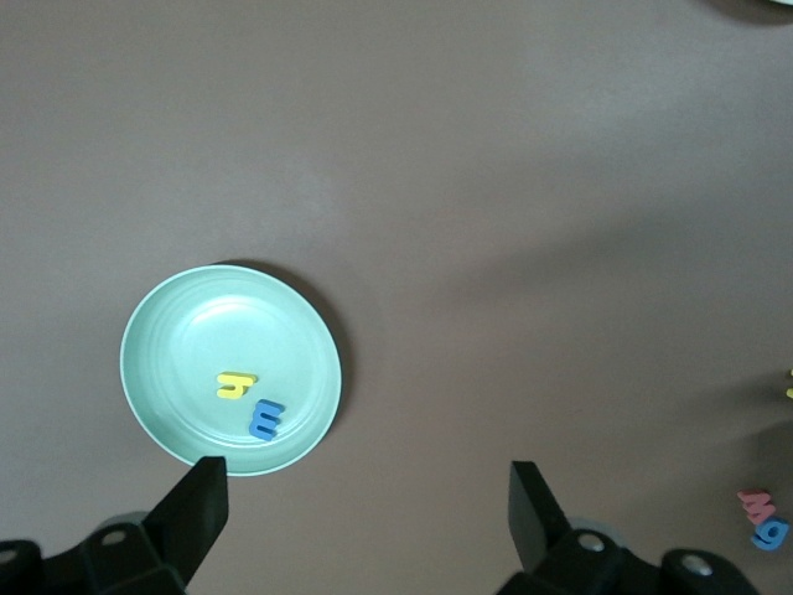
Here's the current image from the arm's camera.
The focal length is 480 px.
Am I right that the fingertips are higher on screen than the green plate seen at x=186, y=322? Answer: no
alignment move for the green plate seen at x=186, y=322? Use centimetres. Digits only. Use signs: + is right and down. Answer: -18.6, -2.0
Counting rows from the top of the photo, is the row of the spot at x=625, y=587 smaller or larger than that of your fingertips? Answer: larger
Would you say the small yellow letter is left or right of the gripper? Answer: left
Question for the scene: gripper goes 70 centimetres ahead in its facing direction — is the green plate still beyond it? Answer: no
